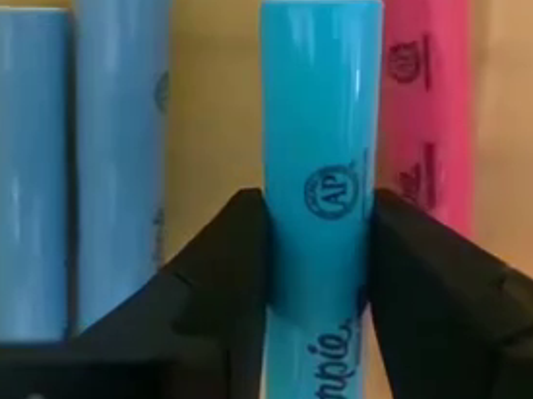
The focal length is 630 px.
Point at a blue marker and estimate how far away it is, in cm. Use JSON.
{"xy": [320, 30], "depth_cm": 8.5}
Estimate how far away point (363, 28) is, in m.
0.087
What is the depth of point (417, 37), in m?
0.120
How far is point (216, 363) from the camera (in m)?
0.052
